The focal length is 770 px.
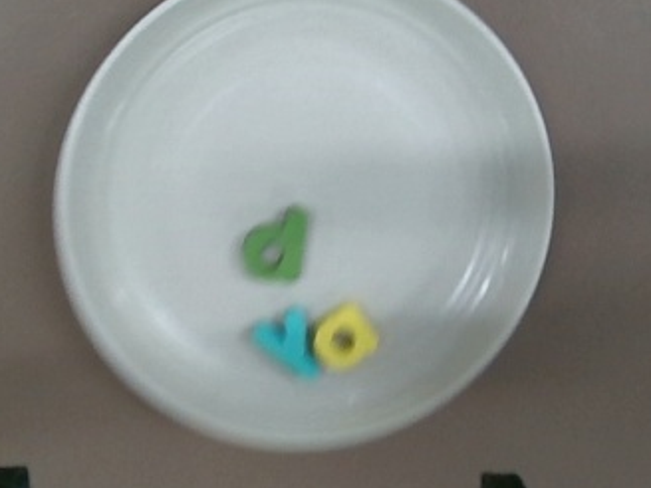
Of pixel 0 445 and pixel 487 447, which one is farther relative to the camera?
pixel 487 447

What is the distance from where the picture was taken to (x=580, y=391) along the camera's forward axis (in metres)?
0.37

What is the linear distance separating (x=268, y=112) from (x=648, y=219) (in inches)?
7.08

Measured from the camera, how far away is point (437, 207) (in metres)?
0.33

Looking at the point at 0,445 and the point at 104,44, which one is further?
the point at 0,445

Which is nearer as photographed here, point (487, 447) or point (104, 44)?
point (104, 44)

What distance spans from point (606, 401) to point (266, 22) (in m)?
0.24

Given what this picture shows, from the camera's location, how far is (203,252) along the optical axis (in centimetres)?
32.1

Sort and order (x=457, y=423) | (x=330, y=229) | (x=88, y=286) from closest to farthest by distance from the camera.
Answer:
(x=88, y=286), (x=330, y=229), (x=457, y=423)

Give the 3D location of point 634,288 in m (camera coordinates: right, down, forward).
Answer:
(0.143, 0.020, 0.358)

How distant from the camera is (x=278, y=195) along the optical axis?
31.9 centimetres

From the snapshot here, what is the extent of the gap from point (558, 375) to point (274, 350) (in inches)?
5.36

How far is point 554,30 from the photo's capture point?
1.064 ft

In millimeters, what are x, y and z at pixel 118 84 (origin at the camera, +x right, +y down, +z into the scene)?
(-78, -60, 283)

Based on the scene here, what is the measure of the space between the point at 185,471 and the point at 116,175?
0.14 meters

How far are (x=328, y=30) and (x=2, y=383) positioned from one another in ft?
0.66

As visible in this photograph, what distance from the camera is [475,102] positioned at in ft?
1.02

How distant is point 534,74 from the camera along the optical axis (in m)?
0.33

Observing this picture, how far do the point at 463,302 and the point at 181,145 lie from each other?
0.451 feet

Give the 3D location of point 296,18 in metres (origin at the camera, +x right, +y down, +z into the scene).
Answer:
(-0.011, -0.088, 0.297)

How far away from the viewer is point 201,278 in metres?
0.32

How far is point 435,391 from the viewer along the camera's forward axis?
0.33 meters

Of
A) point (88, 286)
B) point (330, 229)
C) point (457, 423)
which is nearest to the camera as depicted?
point (88, 286)
